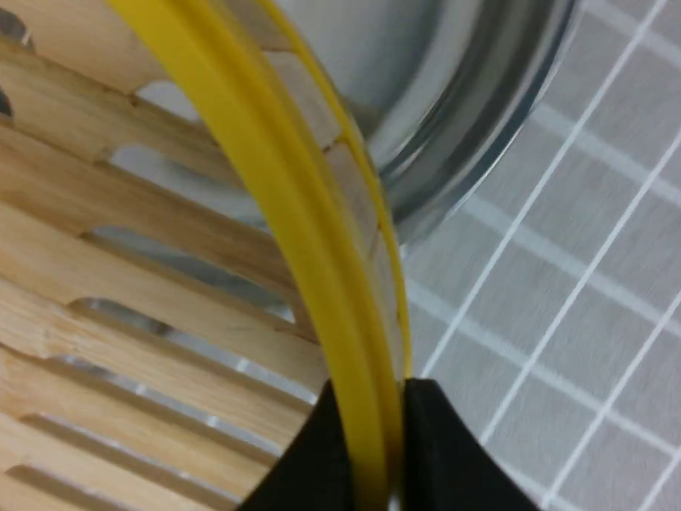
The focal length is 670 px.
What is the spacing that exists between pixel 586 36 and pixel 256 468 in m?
0.23

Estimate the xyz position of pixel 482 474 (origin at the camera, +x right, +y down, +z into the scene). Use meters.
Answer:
(0.018, 0.027, 0.083)

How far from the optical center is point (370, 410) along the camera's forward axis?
8.7 centimetres

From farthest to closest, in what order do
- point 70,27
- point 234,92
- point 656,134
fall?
point 656,134 → point 70,27 → point 234,92

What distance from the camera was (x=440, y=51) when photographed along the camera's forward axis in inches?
11.65

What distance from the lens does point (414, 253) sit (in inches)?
12.12

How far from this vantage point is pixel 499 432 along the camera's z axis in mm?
309

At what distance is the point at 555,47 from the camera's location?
286 millimetres

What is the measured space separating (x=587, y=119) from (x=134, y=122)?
0.739 feet

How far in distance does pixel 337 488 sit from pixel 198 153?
6.6cm

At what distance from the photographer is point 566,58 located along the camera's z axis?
287mm

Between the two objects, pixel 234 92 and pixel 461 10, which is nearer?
pixel 234 92

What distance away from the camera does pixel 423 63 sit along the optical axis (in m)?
0.30

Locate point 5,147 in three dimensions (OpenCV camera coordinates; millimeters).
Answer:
(-60, -19, 125)

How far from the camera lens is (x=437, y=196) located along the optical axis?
11.92 inches

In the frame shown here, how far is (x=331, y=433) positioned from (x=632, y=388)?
250 millimetres

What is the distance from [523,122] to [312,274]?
9.25 inches

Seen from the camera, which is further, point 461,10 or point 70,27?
point 461,10

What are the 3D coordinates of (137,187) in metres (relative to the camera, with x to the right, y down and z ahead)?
(-0.037, -0.012, 0.125)

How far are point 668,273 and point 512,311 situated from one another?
6.9cm

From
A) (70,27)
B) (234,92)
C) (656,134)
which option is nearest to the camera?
(234,92)

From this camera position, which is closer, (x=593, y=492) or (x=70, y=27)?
(x=70, y=27)

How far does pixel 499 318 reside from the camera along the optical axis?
0.30m
